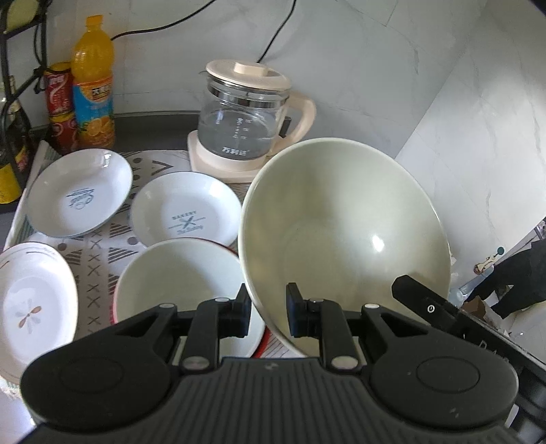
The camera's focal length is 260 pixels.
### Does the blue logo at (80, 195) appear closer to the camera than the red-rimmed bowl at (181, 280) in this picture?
no

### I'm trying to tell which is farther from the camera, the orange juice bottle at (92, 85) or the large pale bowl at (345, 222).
the orange juice bottle

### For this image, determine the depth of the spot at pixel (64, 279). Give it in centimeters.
around 25.8 centimeters

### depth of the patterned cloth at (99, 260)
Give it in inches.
around 12.3 inches

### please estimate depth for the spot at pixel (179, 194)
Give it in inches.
around 16.6 inches

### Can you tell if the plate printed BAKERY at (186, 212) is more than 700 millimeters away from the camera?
no

